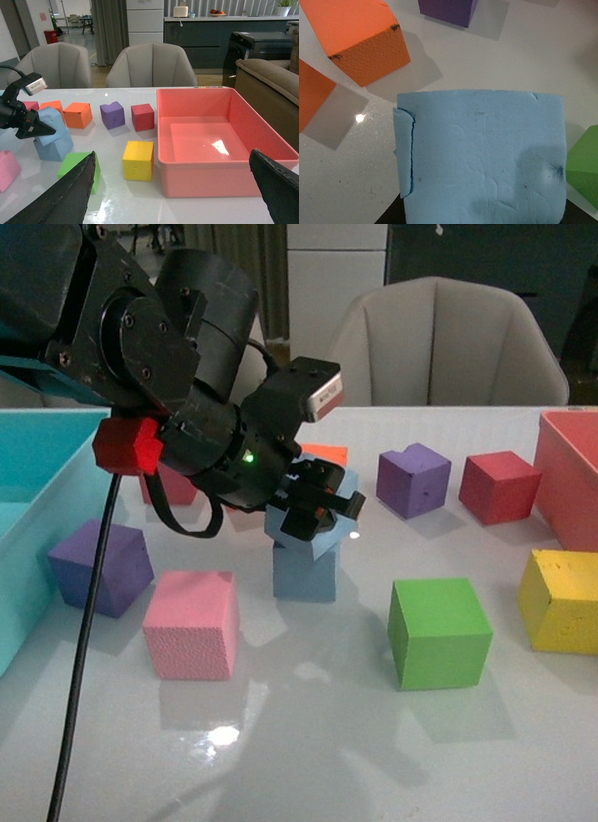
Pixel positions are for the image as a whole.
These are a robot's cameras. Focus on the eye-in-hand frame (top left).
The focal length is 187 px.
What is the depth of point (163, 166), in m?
0.316
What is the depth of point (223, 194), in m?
0.359
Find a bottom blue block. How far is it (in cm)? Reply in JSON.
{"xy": [55, 148], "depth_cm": 43.9}
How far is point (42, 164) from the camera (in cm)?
45.6
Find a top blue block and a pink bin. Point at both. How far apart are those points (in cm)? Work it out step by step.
Top blue block: at (49, 118), depth ≈ 41.4 cm
Pink bin: at (210, 172), depth ≈ 32.2 cm
Offset across the image ≈ 34.1 cm
Depth offset = 41.4 - 32.2 = 9.2 cm
Straight-line distance = √(offset across the image² + depth offset²) = √(34.1² + 9.2²) = 35.3 cm
